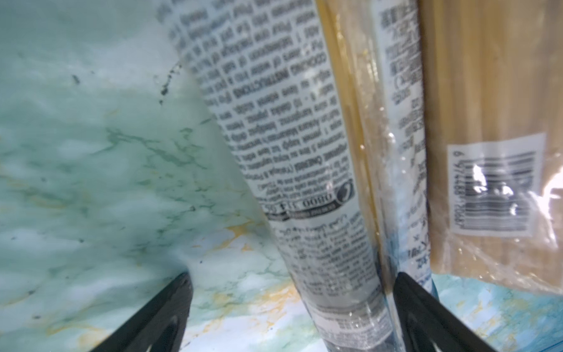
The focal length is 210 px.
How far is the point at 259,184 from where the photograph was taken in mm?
63

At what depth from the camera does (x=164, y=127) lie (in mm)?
76

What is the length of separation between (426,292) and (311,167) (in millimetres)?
67

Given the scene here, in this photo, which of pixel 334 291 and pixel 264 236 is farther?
pixel 264 236

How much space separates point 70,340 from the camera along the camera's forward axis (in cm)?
9.7

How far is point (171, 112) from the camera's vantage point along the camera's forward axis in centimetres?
7.5

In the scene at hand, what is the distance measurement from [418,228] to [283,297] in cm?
7.8

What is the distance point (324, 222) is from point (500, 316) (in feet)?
0.950

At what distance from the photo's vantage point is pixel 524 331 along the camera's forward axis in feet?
0.827

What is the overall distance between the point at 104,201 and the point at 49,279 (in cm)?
3.5

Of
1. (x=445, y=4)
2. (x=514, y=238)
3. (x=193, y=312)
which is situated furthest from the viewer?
(x=193, y=312)

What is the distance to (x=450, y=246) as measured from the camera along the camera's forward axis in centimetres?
9.0

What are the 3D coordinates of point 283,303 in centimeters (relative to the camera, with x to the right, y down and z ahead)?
(0.2, 6.7, 12.3)

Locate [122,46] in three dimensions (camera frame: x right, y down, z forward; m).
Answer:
(-0.049, -0.038, 0.065)

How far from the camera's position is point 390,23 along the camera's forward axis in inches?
1.95

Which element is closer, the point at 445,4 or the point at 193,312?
the point at 445,4

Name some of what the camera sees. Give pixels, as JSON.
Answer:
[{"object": "clear white-label bag", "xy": [286, 118]}]

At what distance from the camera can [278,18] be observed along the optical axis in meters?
0.042
